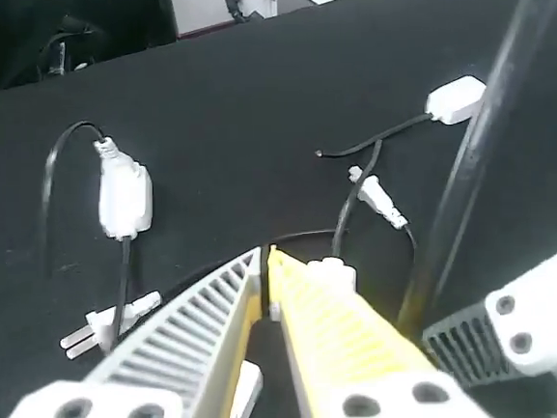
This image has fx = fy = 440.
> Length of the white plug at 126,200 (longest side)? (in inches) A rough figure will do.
2
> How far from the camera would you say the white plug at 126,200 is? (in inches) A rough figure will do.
12
